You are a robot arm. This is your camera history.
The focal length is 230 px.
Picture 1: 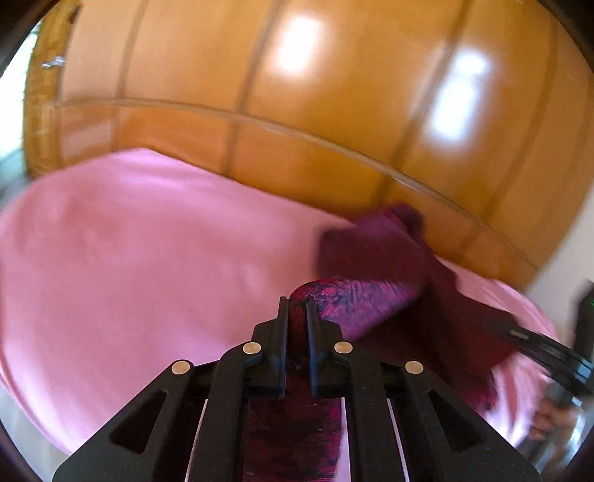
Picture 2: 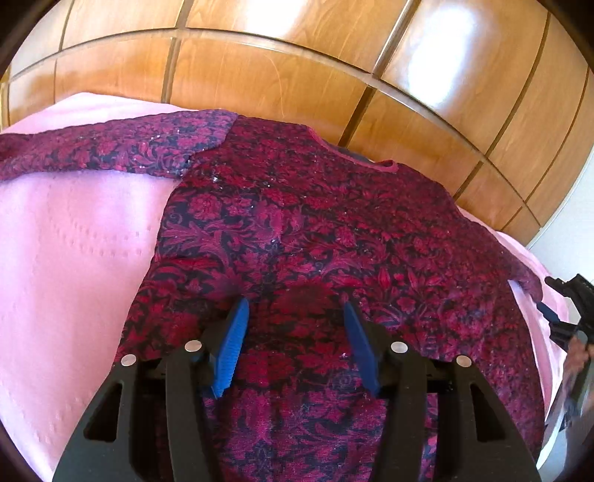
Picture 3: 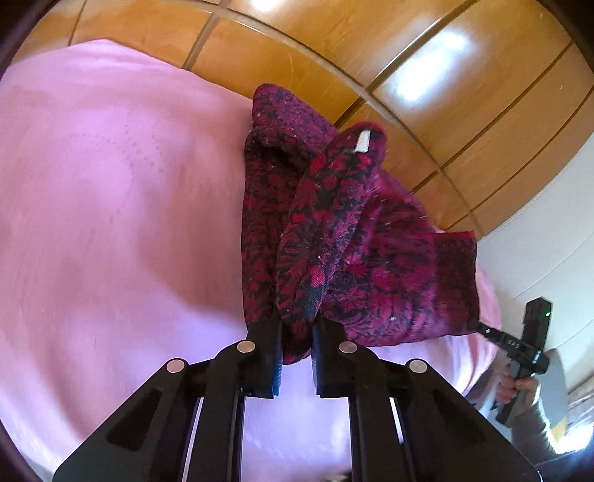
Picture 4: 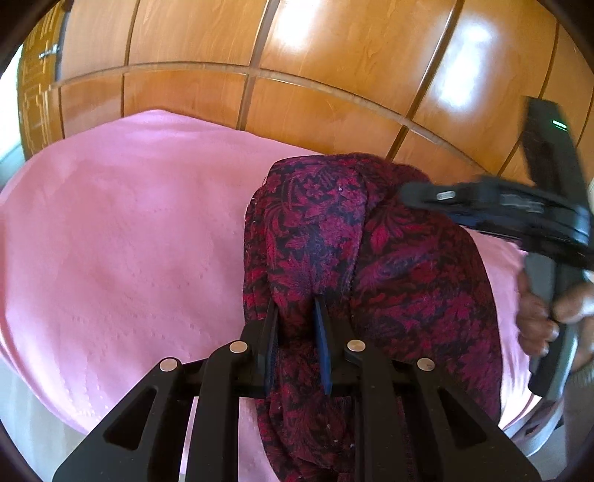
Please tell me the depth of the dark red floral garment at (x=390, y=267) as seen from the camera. 5.0 inches.
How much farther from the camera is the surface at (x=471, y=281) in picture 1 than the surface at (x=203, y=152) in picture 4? 7.2 inches.
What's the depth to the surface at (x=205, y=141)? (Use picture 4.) 15.2 inches.
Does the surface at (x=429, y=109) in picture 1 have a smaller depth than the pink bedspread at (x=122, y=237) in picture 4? No.
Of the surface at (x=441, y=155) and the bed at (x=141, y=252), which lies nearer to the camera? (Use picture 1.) The bed at (x=141, y=252).
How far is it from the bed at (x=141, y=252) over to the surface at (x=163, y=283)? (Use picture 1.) 2.1 inches.
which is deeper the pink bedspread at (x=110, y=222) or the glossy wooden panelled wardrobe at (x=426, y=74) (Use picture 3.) The glossy wooden panelled wardrobe.
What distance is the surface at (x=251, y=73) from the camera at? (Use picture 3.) 15.6 inches.
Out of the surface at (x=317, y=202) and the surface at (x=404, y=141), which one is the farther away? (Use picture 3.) The surface at (x=404, y=141).
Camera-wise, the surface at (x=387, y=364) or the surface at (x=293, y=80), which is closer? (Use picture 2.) The surface at (x=387, y=364).
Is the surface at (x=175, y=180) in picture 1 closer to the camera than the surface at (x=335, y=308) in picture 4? No.
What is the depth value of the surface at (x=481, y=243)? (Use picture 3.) 43.0 inches.
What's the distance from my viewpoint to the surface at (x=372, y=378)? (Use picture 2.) 2.7 inches.
